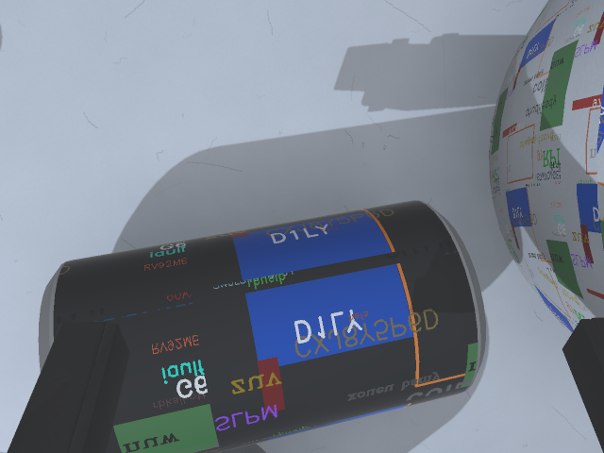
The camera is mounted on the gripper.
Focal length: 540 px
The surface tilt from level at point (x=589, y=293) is 85°.
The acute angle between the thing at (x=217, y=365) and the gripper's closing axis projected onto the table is 8°.
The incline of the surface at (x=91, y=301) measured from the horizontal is 49°.
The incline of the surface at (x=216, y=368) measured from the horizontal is 3°.
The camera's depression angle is 77°.
